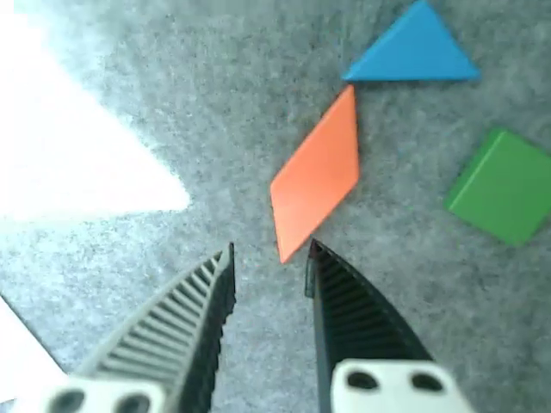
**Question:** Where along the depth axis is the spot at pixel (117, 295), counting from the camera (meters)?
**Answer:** The camera is 0.173m from the spot at pixel (117, 295).

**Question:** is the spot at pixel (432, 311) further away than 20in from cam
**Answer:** nope

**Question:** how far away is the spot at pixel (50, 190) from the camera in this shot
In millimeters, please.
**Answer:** Approximately 150mm.

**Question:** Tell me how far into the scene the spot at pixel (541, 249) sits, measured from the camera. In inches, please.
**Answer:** The depth is 6.5in.

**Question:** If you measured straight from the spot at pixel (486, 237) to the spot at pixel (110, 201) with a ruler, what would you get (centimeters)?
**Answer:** About 15.2cm, straight-line.

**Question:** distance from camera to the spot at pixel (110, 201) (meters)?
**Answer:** Depth: 0.152m.

